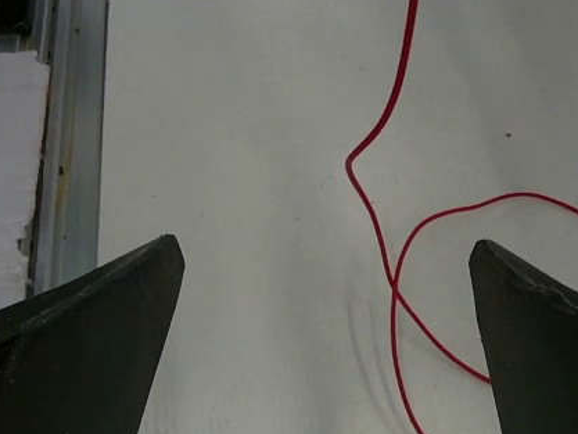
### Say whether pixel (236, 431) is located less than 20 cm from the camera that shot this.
no

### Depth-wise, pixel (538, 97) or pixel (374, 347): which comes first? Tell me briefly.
It looks like pixel (374, 347) is nearer.

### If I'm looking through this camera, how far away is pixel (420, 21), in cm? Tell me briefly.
45.6 cm.

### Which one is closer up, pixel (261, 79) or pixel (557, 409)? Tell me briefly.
Pixel (557, 409), it seems.

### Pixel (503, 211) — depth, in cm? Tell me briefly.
Close to 37.9 cm.

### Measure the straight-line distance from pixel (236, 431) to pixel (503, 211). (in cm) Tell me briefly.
I get 23.2 cm.

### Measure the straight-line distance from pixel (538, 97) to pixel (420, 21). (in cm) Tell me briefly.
Looks like 12.1 cm.

